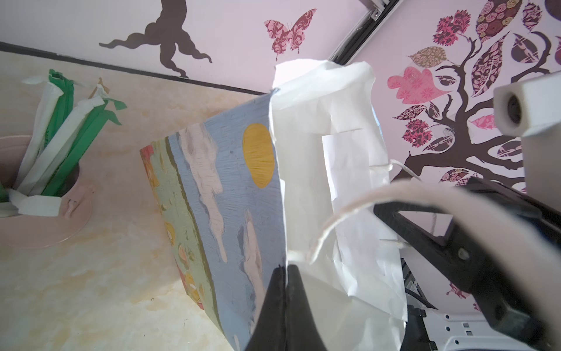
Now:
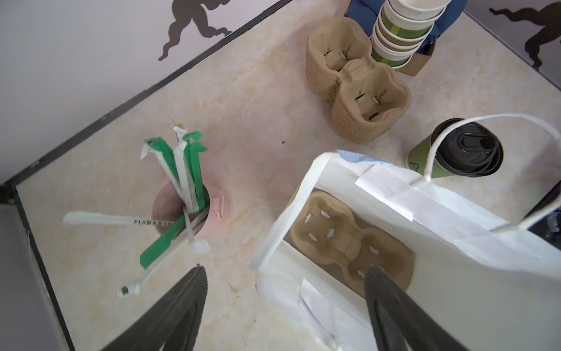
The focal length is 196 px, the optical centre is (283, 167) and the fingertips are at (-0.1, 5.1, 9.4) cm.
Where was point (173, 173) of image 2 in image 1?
[48, 128]
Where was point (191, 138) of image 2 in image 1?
[111, 102]
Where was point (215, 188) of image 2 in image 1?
[87, 179]
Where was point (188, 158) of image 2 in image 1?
[89, 121]
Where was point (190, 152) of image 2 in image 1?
[97, 115]
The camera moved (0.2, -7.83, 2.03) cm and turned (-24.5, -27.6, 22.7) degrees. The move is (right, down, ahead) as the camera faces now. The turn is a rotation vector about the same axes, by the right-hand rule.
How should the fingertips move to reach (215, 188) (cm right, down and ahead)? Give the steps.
Same point in image 1: (87, 179)
Lens distortion: small
With the camera's turn undone = (87, 179) rotated by (24.5, 27.6, -22.7) degrees = (220, 143)
Disparity in y = 143 - 188 = -45 px
Pixels from centre = 143 - 167 = -24 px
Depth = (focal length * move down - pixels from centre * move ahead) / disparity = (196 * (-7.83) - (-24) * 2.03) / (-45) = (-1534.68 - (-48.72)) / (-45) = -1485.96 / (-45) = 33.0 cm
Right of the camera: about -11.5 cm
Down from the camera: about 3.4 cm
From the fingertips = (right, down, depth) - fingertips = (-11.5, 3.4, 33.0) - (-0.1, 5.1, 9.4) = (-11.4, -1.7, 23.6) cm
Between the fingers? no
